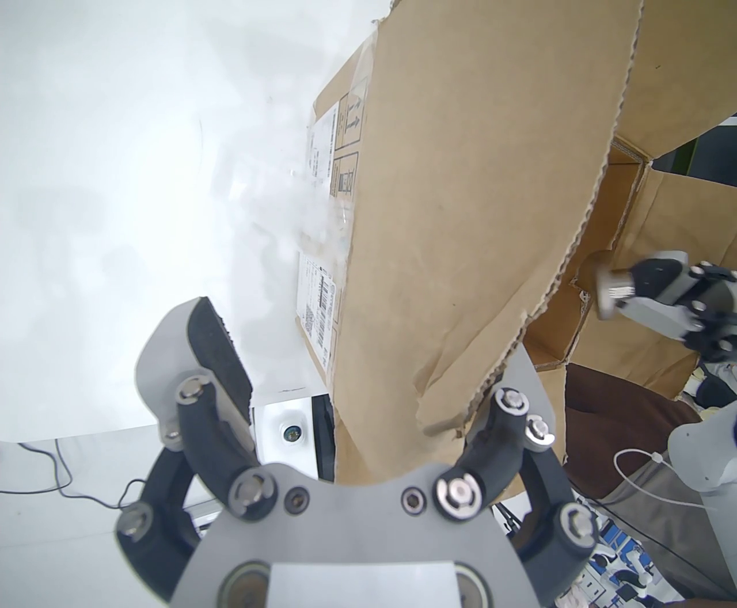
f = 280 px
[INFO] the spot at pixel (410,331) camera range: 11.8 centimetres
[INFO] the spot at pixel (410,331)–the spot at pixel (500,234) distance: 5.3 centimetres
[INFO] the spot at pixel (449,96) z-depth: 9.4 centimetres
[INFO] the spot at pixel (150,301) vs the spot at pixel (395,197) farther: The spot at pixel (150,301)
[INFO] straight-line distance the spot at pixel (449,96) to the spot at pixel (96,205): 30.8 centimetres
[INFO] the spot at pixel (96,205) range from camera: 23.7 centimetres
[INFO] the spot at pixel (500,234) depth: 8.1 centimetres
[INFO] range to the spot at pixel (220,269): 29.7 centimetres
